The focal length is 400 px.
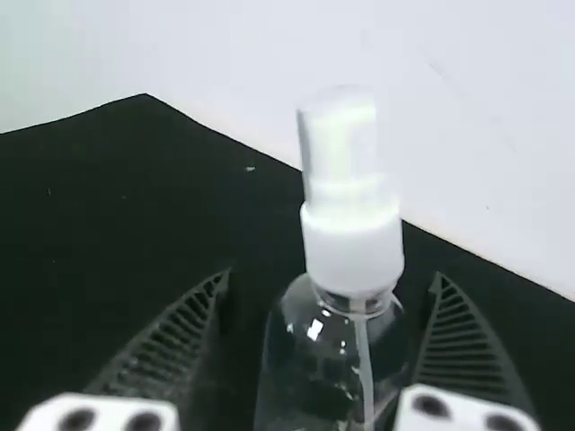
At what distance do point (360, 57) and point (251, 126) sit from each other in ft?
0.385

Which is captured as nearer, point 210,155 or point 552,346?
point 552,346

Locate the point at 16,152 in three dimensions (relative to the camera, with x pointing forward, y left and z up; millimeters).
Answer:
(303, 207, 48)

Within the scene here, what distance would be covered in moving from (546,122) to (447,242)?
0.319 feet

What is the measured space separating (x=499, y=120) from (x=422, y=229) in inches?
3.48

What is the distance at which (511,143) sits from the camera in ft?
0.859

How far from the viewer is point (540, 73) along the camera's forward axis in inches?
9.22

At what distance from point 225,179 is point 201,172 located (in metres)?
0.020

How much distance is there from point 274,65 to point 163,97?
0.464ft

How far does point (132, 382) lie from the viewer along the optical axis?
0.085 m

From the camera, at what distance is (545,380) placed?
0.677ft

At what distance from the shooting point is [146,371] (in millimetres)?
88

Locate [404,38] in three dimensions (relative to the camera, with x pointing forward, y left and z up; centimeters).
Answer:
(26.0, -7.0, 11.4)

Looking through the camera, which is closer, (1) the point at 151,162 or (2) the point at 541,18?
(2) the point at 541,18

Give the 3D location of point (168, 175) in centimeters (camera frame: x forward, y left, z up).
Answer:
(30.6, 9.5, 3.0)

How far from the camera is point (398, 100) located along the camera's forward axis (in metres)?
0.281

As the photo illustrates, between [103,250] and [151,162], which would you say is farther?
[151,162]

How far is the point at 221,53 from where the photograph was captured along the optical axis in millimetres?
335

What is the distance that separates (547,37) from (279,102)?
0.184m

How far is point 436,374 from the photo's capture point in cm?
8.5

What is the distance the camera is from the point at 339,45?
28.3 centimetres
